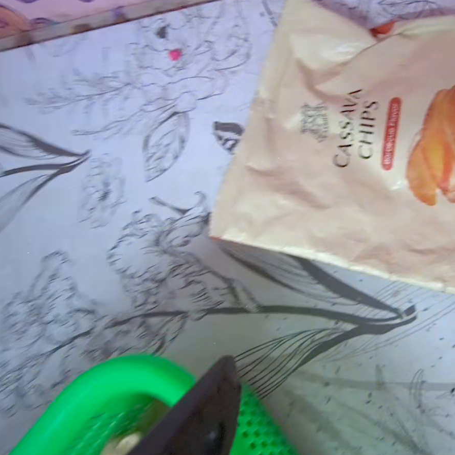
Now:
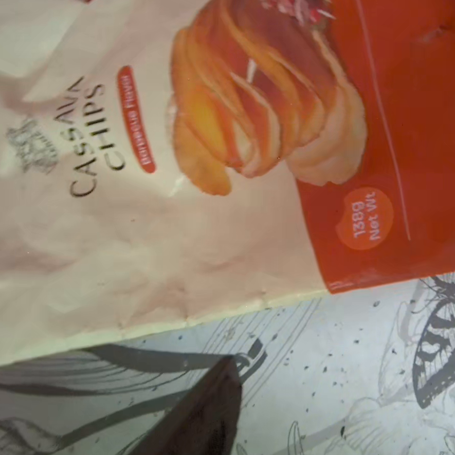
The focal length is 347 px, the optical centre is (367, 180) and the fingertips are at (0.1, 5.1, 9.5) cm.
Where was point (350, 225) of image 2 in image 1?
out of view
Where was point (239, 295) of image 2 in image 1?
[429, 275]
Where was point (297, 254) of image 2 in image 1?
out of view
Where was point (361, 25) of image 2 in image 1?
out of view
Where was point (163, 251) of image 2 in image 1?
[381, 224]
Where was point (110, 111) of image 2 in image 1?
[378, 122]
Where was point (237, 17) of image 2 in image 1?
out of view
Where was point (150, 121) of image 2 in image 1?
[401, 139]
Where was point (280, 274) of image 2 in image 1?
out of view
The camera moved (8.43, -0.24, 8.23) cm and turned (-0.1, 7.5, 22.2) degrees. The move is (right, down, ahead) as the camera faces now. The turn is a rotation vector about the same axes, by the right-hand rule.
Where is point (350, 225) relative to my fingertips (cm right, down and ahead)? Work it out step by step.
In image 1: out of view, so can't triangulate
Depth: about 14.9 cm
Right of the camera = (x - centre x) * depth / focal length = (350 - 367) * 14.9 / 347 = -0.7 cm
Down from the camera = (y - centre y) * depth / focal length = (225 - 180) * 14.9 / 347 = 1.9 cm
From the fingertips = (right, down, depth) - fingertips = (-0.7, 1.9, 14.9) - (0.1, 5.1, 9.5) = (-0.8, -3.2, 5.4) cm
Would closing now pinch that exact spot? no
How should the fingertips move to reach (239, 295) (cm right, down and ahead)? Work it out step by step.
In image 1: (429, 275)
Lens distortion: small
Corrected for the turn = (429, 275) rotated by (0.1, -7.5, -22.2) degrees = (414, 251)
Disparity in x = 414 - 239 = 175 px
Pixels from centre = 414 - 367 = 47 px
Depth = (focal length * move right - pixels from centre * move ahead) / disparity = (347 * 8.43 - 47 * 8.23) / 175 = (2925.21 - 386.81) / 175 = 2538.4 / 175 = 14.5 cm
Right of the camera: about -5.4 cm
Down from the camera: about 4.5 cm
From the fingertips = (right, down, depth) - fingertips = (-5.4, 4.5, 14.5) - (0.1, 5.1, 9.5) = (-5.5, -0.6, 5.0) cm
Would closing now pinch that exact spot? no
